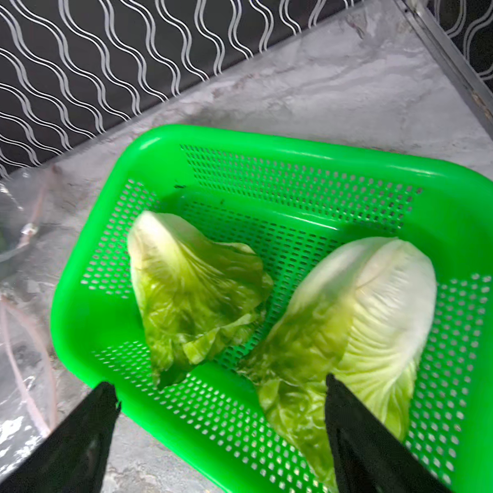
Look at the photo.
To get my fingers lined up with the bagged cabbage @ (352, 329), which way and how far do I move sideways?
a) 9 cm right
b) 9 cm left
a
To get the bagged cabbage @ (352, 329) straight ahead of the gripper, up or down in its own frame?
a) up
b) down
b
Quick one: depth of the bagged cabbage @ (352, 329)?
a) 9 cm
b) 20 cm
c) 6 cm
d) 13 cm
b
